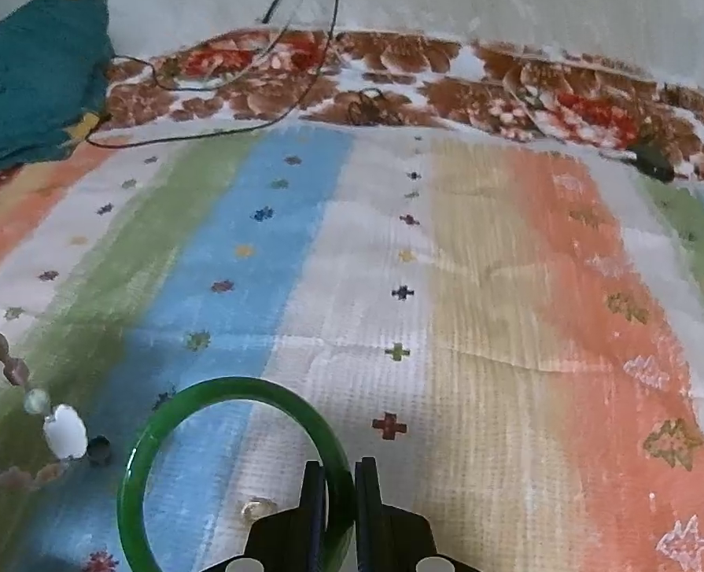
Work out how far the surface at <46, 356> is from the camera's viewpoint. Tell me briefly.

The depth of the surface at <46, 356> is 32.1cm.

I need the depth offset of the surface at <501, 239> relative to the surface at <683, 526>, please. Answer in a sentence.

The offset in depth of the surface at <501, 239> relative to the surface at <683, 526> is 22.3cm.

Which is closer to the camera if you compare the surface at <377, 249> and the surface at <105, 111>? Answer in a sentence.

Of the surface at <377, 249> and the surface at <105, 111>, the shallower in depth is the surface at <377, 249>.

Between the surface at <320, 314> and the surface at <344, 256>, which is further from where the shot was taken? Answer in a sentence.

Ranking the surface at <344, 256> and the surface at <320, 314> by depth, the farther comes out as the surface at <344, 256>.

